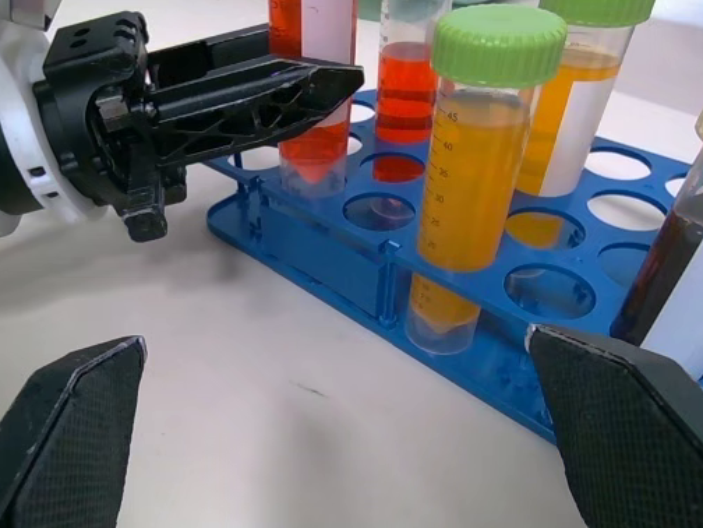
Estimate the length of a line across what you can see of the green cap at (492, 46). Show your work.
Physical size ≈ 3.3 cm
Endpoints: (435, 46), (564, 46)
Size in pixels = 564 - 435 = 129 px
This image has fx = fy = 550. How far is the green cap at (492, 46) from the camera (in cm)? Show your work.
Depth = focal length * physical size / size in pixels = 550 * 3.3 / 129 = 14.1 cm
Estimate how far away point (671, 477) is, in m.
0.064
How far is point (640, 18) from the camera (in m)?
0.187
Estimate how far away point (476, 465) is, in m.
0.181
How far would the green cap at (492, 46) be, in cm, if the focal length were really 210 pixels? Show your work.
Depth = focal length * physical size / size in pixels = 210 * 3.3 / 129 = 5.4 cm
